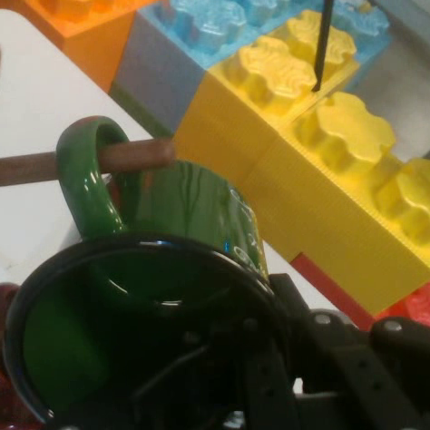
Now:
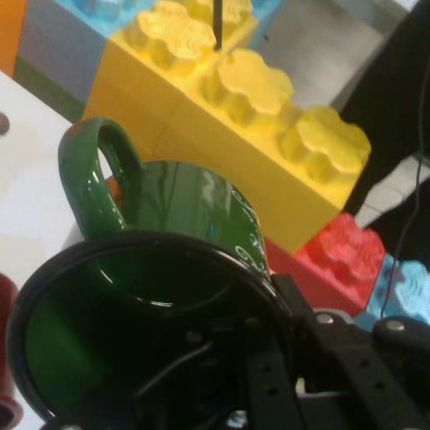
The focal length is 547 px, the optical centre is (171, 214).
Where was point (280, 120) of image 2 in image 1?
[377, 171]
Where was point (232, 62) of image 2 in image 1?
[332, 104]
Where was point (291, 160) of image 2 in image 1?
[386, 214]
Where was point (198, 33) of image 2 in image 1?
[298, 72]
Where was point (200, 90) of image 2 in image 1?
[294, 131]
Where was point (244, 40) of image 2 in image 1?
[343, 83]
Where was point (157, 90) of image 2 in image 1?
[250, 127]
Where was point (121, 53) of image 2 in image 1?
[218, 86]
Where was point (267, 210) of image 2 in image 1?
[352, 264]
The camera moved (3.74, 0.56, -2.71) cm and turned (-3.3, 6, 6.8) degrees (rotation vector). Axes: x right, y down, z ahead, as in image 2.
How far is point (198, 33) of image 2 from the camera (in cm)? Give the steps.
In image 1: (298, 72)
Lens distortion: small
With the camera's turn undone = (298, 72) rotated by (3.3, -6, -6.8) degrees = (221, 30)
Parallax in x = 221 − 198 = 23 px
Pixels from centre = 221 − 171 = 50 px
Depth = (focal length × move right − pixels from centre × move ahead) / parallax = (547 × 3.74 − 50 × (-2.71)) / 23 = (2045.78 − (-135.5)) / 23 = 2181.28 / 23 = 94.8 cm
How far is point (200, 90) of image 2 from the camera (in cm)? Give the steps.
In image 1: (294, 131)
Lens distortion: small
With the camera's turn undone = (294, 131) rotated by (3.3, -6, -6.8) degrees = (224, 90)
Parallax in x = 224 − 200 = 24 px
Pixels from centre = 224 − 171 = 53 px
Depth = (focal length × move right − pixels from centre × move ahead) / parallax = (547 × 3.74 − 53 × (-2.71)) / 24 = (2045.78 − (-143.63)) / 24 = 2189.41 / 24 = 91.2 cm
